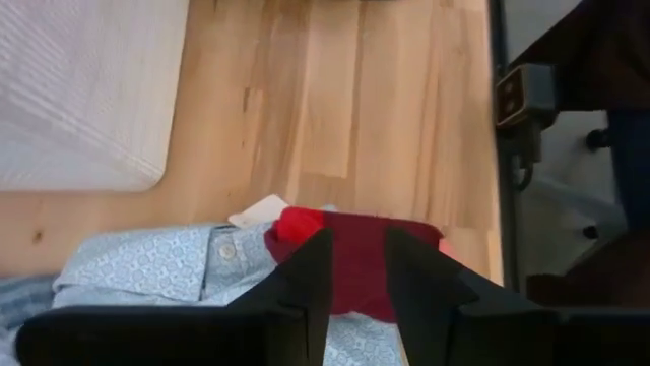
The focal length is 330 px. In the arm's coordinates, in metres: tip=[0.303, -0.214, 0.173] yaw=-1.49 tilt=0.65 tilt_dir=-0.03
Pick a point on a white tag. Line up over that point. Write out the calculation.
White tag: pixel (262, 212)
Going straight down, the gripper lands at: (323, 270)
Gap right in the picture ≈ -0.052 m
Gap up in the picture ≈ 0.046 m
Picture right, in the arm's axes = (cos(yaw), sin(yaw)) = (cos(-1.49), sin(-1.49)) = (0.081, -0.997)
Picture up, in the arm's axes = (-sin(yaw), cos(yaw)) = (0.997, 0.081)
Move = gap right × picture right + gap up × picture up = -0.052 × (0.081, -0.997) + 0.046 × (0.997, 0.081) = (0.042, 0.056) m
Goal = tip + move = (0.303, -0.214) + (0.042, 0.056) = (0.345, -0.158) m
Length of the move = √(0.042² + 0.056²) = 0.070 m
Already lined up (within 0.02 m)? 0.070 ≥ 0.02, so no
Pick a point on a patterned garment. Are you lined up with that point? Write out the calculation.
Patterned garment: pixel (143, 267)
Going straight down, the gripper lands at: (323, 270)
Gap right in the picture ≈ -0.128 m
Gap up in the picture ≈ -0.002 m
Picture right, in the arm's axes = (cos(yaw), sin(yaw)) = (cos(-1.49), sin(-1.49)) = (0.081, -0.997)
Picture up, in the arm's axes = (-sin(yaw), cos(yaw)) = (0.997, 0.081)
Move = gap right × picture right + gap up × picture up = -0.128 × (0.081, -0.997) + (-0.002) × (0.997, 0.081) = (-0.012, 0.127) m
Goal = tip + move = (0.303, -0.214) + (-0.012, 0.127) = (0.291, -0.087) m
Length of the move = √((-0.012)² + 0.127²) = 0.128 m
Lined up (within 0.02 m)? 0.128 ≥ 0.02, so no
